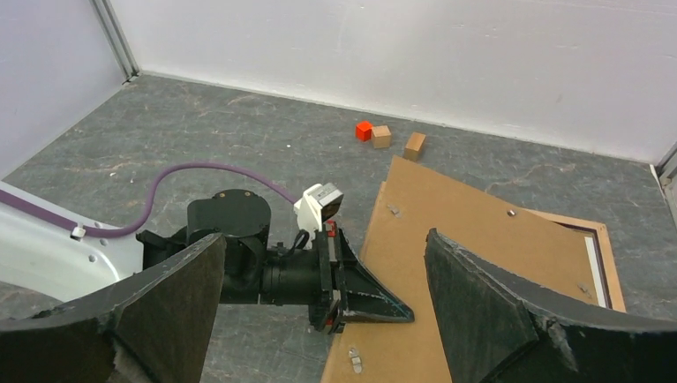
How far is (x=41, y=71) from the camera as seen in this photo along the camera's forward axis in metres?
0.776

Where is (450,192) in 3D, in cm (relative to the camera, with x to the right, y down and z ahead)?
(15.4, 0.2, 52.7)

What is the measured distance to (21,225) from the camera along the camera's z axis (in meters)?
0.244

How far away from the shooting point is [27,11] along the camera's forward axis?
72.4cm

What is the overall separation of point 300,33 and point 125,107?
42.0 centimetres

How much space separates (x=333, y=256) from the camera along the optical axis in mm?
381

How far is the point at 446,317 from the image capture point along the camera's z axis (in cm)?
12.2

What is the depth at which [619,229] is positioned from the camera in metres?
0.583

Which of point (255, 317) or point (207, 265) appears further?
point (255, 317)

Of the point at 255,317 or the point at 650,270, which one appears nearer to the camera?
the point at 255,317

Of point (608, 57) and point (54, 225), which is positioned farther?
point (608, 57)

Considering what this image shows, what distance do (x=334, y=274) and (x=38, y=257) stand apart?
0.238m

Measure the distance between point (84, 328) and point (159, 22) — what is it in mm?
955

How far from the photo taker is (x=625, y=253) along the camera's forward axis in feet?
1.813

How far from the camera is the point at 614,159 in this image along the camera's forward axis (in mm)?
693

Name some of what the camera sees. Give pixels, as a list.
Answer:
- board (485, 250)

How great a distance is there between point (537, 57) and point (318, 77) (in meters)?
0.412

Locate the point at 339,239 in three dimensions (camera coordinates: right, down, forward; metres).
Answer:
(0.001, 0.050, 0.399)
